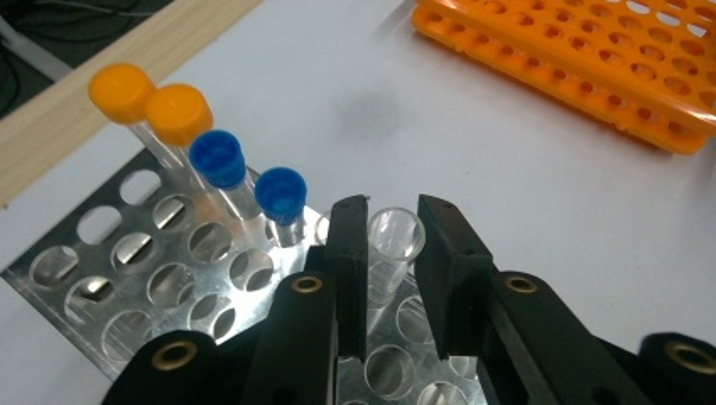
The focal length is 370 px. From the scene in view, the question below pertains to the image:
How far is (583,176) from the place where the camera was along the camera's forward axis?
0.266m

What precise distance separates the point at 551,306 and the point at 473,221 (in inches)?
7.44

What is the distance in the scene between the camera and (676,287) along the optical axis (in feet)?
0.758

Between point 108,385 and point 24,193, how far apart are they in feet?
0.493

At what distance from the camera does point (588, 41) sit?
0.260m

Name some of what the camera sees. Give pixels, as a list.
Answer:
- uncapped clear plastic tube [392,245]

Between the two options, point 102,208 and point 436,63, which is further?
point 436,63

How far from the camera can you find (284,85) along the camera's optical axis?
29.8 centimetres

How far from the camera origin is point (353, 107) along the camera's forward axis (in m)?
0.290

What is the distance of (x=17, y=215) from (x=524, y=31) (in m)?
0.372

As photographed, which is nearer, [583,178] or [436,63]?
[583,178]

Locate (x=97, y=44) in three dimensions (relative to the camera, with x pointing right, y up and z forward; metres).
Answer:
(-0.889, 0.540, 1.242)

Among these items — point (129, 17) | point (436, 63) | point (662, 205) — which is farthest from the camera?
point (129, 17)

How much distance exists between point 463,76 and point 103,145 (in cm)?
28.7

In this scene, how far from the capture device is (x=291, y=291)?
0.229ft

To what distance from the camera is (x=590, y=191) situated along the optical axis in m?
0.261

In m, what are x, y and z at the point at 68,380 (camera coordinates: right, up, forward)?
(-0.159, -0.099, 0.200)

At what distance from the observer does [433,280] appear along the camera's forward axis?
88 mm
